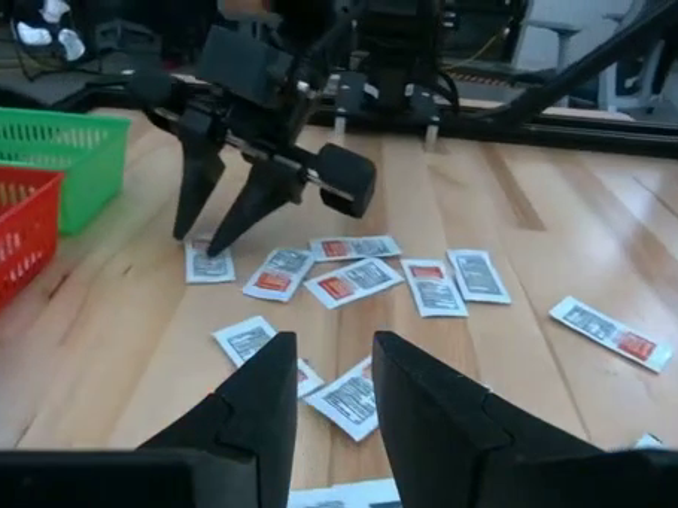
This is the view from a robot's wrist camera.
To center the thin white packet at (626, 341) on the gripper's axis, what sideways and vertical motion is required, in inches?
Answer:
7 right, 3 down
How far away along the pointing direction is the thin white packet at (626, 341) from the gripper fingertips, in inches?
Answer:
6
